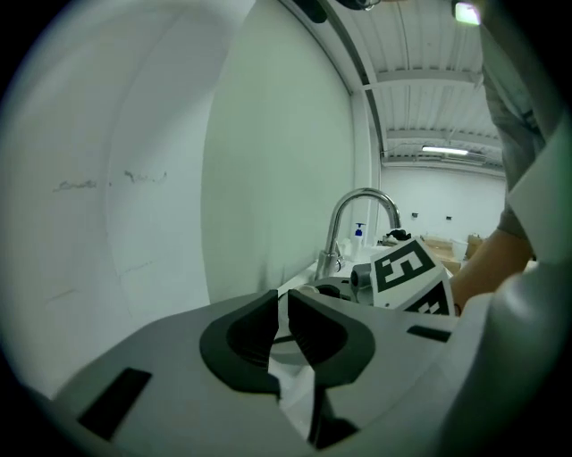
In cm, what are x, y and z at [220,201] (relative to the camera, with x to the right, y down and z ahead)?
(-15.7, -6.6, 30.0)

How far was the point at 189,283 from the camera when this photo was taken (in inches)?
6.57

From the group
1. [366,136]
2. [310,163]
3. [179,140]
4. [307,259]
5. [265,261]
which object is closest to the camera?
[179,140]

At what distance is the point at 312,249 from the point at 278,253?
10.97 inches

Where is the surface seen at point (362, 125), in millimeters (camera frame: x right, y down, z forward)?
(848, -1155, 1163)

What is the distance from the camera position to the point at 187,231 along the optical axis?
147 mm

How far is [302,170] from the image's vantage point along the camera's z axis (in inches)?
21.79

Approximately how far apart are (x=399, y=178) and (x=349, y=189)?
361.8 centimetres

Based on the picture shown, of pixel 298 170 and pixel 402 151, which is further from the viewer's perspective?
pixel 402 151

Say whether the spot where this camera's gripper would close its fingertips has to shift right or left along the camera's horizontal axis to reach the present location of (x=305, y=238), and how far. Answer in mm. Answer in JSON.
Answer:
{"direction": "right", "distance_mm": 83}

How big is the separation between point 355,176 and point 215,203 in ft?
4.832

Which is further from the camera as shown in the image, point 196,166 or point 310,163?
point 310,163

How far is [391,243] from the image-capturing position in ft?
5.654

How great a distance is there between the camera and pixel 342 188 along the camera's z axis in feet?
3.363

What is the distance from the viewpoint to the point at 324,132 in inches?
27.00

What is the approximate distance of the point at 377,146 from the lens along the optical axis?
1.840m

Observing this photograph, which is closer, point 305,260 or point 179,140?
point 179,140

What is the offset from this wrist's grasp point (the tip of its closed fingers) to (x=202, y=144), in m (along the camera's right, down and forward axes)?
(-0.112, -0.160, 0.026)

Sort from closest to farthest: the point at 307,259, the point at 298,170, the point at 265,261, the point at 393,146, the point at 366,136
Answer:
the point at 265,261, the point at 298,170, the point at 307,259, the point at 366,136, the point at 393,146

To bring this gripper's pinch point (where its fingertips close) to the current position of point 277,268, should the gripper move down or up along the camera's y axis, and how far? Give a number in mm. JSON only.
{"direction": "down", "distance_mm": 97}

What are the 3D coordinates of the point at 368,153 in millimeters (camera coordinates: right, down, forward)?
(888, -809, 1210)

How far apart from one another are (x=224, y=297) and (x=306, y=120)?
2.532 ft

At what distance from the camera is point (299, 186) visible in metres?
0.550

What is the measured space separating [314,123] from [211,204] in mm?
659

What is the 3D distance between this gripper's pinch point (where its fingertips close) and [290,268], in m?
0.478

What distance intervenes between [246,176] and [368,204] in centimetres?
140.3

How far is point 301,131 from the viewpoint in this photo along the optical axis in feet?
1.688
